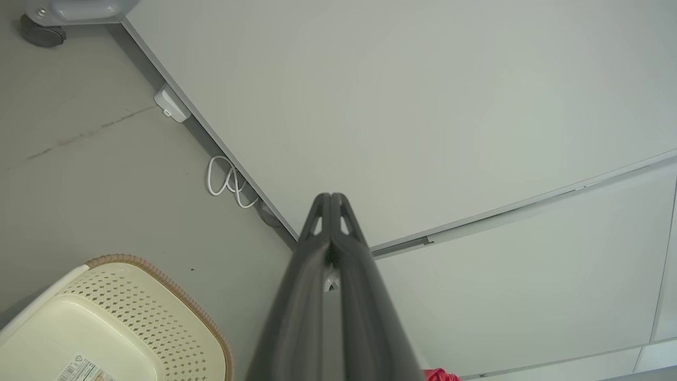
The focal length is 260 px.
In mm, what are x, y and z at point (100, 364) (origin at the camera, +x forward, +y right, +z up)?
(373, -370, -281)

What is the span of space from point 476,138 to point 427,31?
0.304 metres

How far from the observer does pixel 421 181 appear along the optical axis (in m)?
0.772

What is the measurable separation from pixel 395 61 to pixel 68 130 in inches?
26.71

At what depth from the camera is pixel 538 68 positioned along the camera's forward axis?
0.585 m

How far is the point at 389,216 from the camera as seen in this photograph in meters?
0.855

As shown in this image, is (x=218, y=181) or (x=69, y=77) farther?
(x=218, y=181)

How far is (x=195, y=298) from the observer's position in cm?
57.1

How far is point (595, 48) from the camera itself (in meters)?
0.554

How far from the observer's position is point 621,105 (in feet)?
2.014

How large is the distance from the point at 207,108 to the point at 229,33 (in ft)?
0.671

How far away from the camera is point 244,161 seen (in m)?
0.769

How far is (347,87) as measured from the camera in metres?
0.634

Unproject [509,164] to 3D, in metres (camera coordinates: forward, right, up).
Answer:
(0.723, 0.484, 0.055)

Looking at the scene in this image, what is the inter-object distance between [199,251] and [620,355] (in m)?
1.870

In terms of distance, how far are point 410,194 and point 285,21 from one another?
57.3 centimetres

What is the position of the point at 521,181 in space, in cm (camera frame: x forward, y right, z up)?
(75.1, 53.9, 0.5)

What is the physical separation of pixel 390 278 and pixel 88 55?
1114mm

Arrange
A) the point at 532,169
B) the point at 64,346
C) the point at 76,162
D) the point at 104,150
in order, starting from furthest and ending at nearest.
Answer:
1. the point at 532,169
2. the point at 104,150
3. the point at 76,162
4. the point at 64,346

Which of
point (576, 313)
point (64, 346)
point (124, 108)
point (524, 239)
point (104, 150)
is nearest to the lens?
point (64, 346)

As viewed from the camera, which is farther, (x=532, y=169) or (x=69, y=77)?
(x=532, y=169)

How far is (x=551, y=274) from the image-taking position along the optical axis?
3.064 ft

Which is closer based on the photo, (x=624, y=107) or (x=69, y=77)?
(x=69, y=77)
